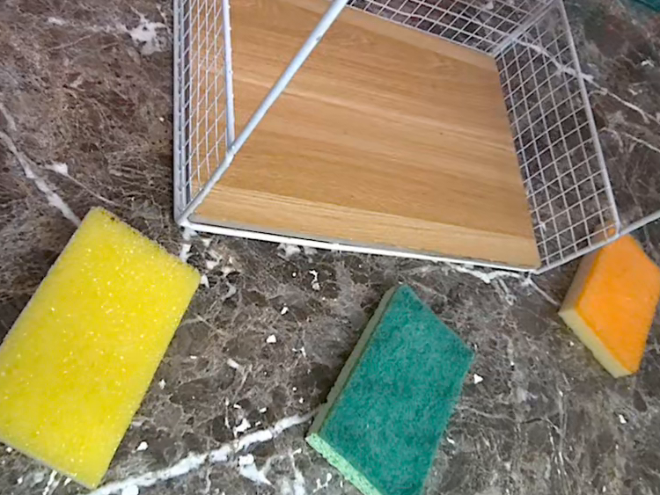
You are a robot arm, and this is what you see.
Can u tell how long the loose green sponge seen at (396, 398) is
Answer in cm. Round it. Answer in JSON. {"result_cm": 12}
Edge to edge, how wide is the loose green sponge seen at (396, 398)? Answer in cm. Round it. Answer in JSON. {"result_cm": 8}
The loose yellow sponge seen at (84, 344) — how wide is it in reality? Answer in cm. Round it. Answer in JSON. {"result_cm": 7}
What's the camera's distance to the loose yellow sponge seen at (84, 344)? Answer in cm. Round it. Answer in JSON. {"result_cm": 29}
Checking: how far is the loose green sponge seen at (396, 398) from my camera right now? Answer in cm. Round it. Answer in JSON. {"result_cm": 36}
